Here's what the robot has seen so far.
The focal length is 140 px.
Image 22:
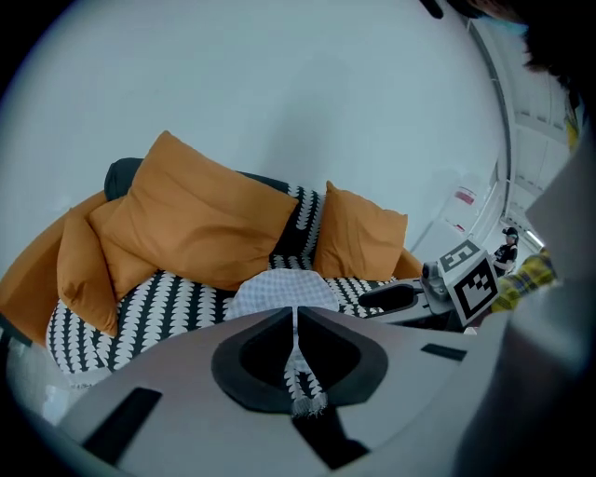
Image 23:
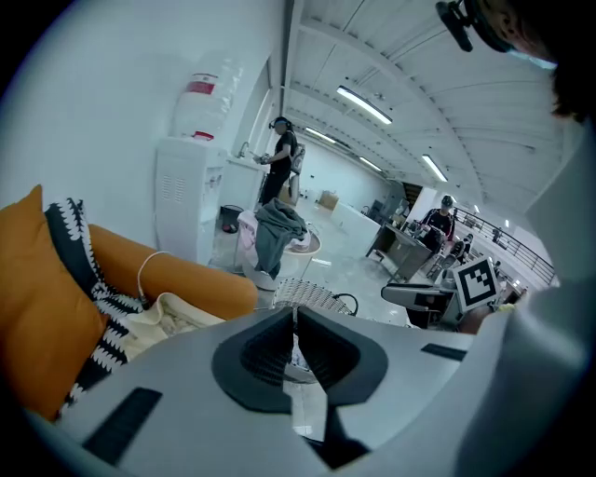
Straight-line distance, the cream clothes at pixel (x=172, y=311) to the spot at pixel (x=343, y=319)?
41.8 cm.
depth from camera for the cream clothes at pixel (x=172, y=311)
27.0 cm.
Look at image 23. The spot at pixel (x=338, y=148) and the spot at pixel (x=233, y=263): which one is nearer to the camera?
The spot at pixel (x=233, y=263).
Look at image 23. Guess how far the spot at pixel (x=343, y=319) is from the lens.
7.7 cm.
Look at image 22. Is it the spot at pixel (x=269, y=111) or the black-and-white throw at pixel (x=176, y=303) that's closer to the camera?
The black-and-white throw at pixel (x=176, y=303).
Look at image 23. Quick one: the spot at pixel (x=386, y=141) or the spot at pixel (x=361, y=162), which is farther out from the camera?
The spot at pixel (x=361, y=162).
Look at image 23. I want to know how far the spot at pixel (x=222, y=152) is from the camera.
64.4 cm.
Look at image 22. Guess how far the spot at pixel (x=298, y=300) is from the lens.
36.6 cm.
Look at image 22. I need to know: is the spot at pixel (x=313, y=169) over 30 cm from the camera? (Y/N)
Y.
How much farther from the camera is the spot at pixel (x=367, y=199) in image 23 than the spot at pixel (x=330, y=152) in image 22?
477.8 cm.
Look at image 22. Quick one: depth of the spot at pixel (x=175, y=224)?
27.3 cm.
